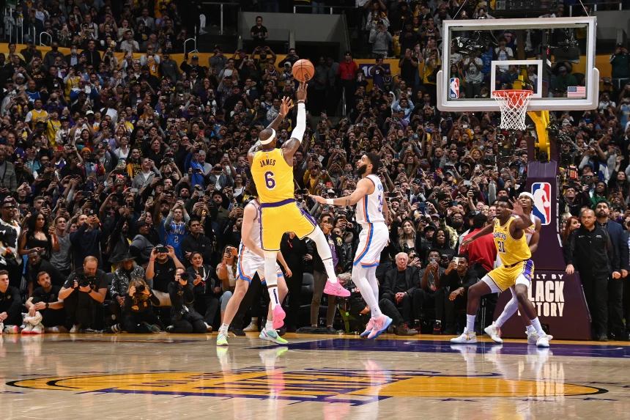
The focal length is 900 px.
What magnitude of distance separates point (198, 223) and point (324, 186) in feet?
9.89

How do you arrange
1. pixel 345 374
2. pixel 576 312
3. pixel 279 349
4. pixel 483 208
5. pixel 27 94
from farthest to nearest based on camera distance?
1. pixel 27 94
2. pixel 483 208
3. pixel 576 312
4. pixel 279 349
5. pixel 345 374

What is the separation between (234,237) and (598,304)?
5.89 metres

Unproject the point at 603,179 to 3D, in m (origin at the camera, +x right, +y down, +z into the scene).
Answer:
(5.84, -0.62, 18.12)

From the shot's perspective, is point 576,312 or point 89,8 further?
point 89,8

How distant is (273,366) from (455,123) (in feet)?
40.4

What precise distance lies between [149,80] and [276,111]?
3.44m

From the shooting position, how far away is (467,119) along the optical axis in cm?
2025

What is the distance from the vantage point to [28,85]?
68.0 feet

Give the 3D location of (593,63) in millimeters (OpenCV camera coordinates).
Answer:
(3995, -2106, 12891)

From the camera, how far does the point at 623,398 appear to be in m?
6.41

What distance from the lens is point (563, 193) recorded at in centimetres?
1478

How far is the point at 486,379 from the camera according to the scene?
7.58 m

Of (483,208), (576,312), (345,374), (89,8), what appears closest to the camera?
(345,374)

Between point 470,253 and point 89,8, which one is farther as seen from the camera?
point 89,8

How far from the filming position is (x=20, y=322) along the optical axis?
14.7m

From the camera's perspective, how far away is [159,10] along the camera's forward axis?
2555 cm

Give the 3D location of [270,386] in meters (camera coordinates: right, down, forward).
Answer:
(-0.35, 1.38, 7.00)

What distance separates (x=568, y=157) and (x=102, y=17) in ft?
51.4

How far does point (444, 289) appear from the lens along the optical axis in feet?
45.3

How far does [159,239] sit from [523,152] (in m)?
7.59

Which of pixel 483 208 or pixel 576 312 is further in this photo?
pixel 483 208

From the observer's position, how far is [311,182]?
57.8 feet
